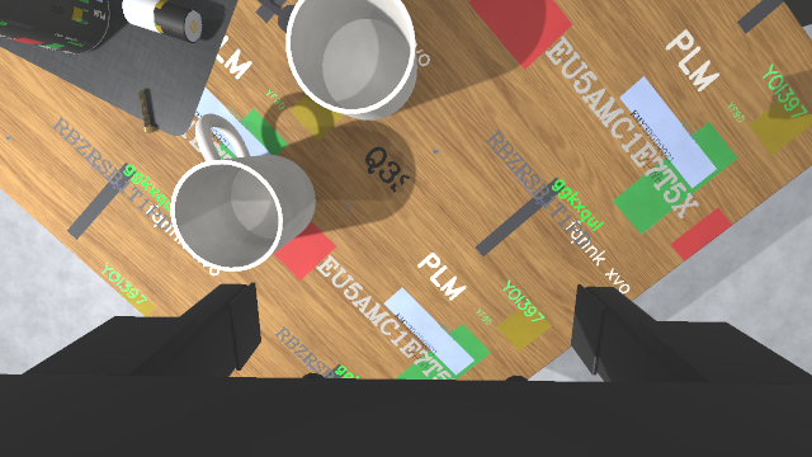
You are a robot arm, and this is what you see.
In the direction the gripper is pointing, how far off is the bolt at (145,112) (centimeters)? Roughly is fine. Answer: ~24 centimeters
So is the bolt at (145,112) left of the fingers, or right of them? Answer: Left
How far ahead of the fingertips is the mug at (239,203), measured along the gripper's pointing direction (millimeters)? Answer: ~235 millimeters
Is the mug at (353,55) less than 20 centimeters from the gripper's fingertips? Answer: No
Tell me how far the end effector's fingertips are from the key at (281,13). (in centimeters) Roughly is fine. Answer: ~30 centimeters
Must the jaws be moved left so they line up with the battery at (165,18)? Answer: Yes
